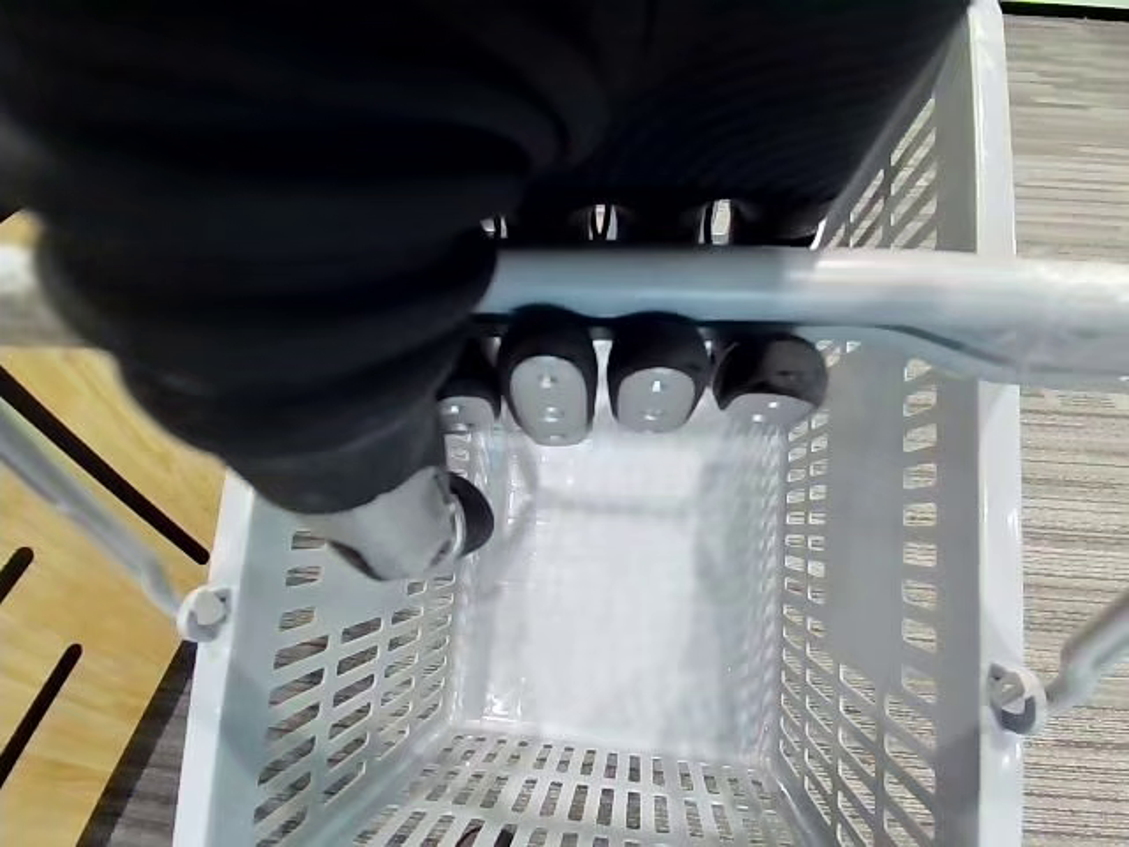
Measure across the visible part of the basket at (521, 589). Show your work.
Physical size: about 23.7 cm
Endpoints: (223, 589), (1020, 589)
Size in pixels = 1020 - 223 = 797 px
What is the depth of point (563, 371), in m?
0.09
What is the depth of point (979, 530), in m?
0.14
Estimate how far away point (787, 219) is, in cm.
7.9
